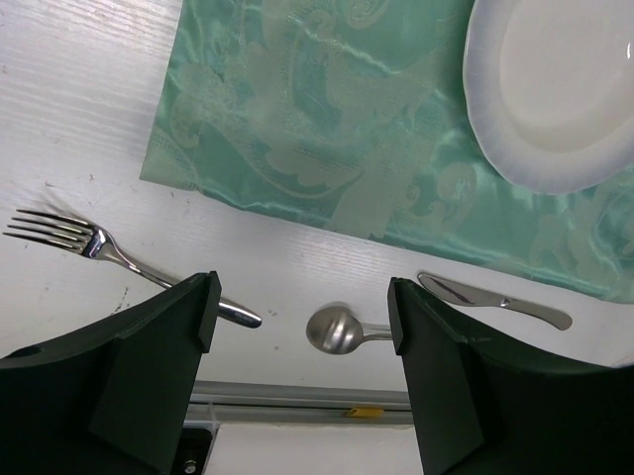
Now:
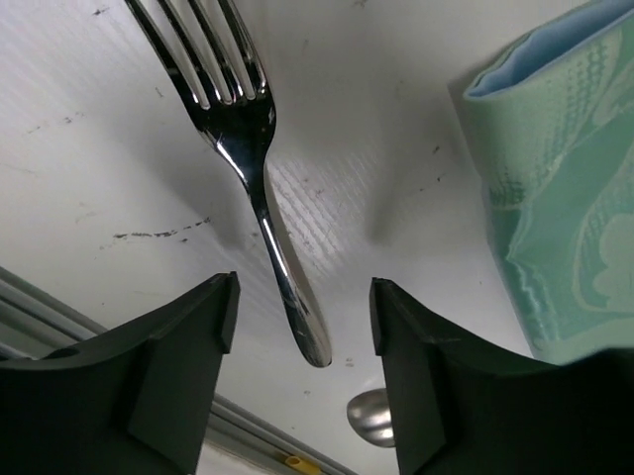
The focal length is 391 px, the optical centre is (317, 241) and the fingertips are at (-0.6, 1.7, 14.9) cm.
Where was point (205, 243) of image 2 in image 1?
[139, 297]
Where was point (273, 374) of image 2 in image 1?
[244, 348]
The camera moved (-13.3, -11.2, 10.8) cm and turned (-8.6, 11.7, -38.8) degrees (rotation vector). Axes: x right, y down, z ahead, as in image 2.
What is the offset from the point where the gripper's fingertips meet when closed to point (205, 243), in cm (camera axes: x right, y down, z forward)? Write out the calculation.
Same point in image 1: (139, 297)
Lens distortion: small
Without the rotation = (139, 297) rotated by (8.6, -11.7, 38.8) degrees = (59, 76)
Shift in y = 76 - 243 = -167 px
Pixels from centre = 76 - 241 = -165 px
Depth = (focal length * move down - pixels from centre * move ahead) / shift = (391 * (-11.2) - (-165) * 10.8) / (-167) = (-4379.2 - (-1782)) / (-167) = -2597.2 / (-167) = 15.6 cm
Right of the camera = (x - centre x) * depth / focal length = (205 - 317) * 15.6 / 391 = -4.5 cm
Down from the camera = (y - centre y) * depth / focal length = (243 - 241) * 15.6 / 391 = 0.1 cm
From the fingertips = (right, down, depth) - fingertips = (-4.5, 0.1, 15.6) - (-0.6, 1.7, 14.9) = (-3.9, -1.6, 0.7) cm
Between the fingers? no
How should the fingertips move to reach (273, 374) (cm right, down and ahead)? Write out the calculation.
Same point in image 1: (244, 348)
Lens distortion: small
Without the rotation = (244, 348) rotated by (8.6, -11.7, 38.8) degrees = (129, 197)
Shift in y = 197 - 374 = -177 px
Pixels from centre = 197 - 241 = -44 px
Depth = (focal length * move down - pixels from centre * move ahead) / shift = (391 * (-11.2) - (-44) * 10.8) / (-177) = (-4379.2 - (-475.2)) / (-177) = -3904 / (-177) = 22.1 cm
Right of the camera = (x - centre x) * depth / focal length = (273 - 317) * 22.1 / 391 = -2.5 cm
Down from the camera = (y - centre y) * depth / focal length = (374 - 241) * 22.1 / 391 = 7.5 cm
From the fingertips = (right, down, depth) - fingertips = (-2.5, 7.5, 22.1) - (-0.6, 1.7, 14.9) = (-1.9, 5.8, 7.2) cm
Between the fingers? no
